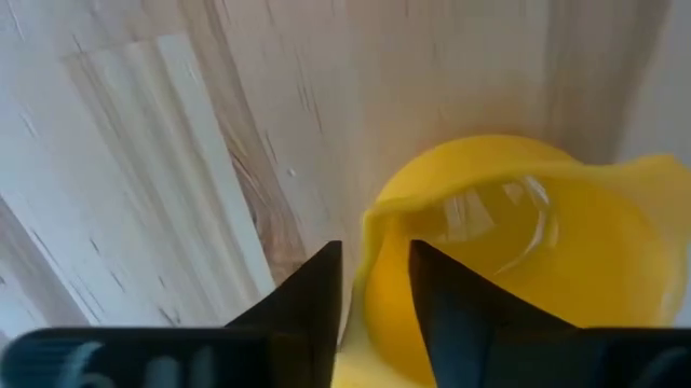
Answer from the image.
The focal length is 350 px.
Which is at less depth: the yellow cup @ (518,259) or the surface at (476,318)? surface at (476,318)
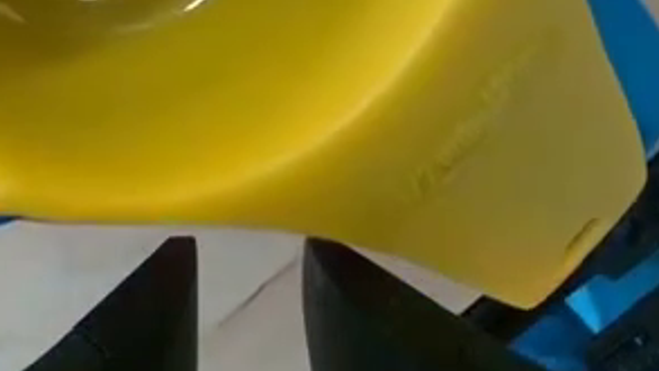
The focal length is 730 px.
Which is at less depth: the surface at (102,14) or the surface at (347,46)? surface at (347,46)
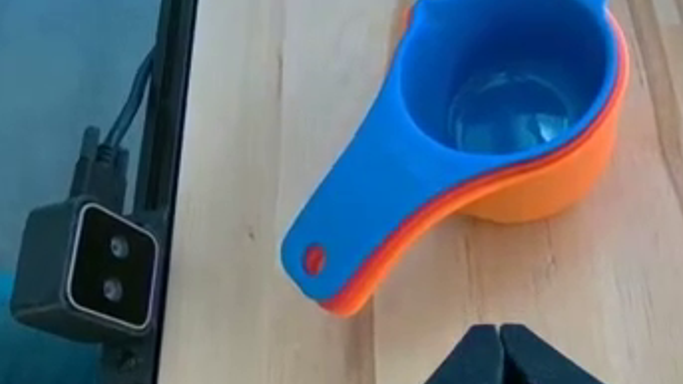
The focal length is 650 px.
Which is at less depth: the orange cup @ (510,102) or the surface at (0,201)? orange cup @ (510,102)
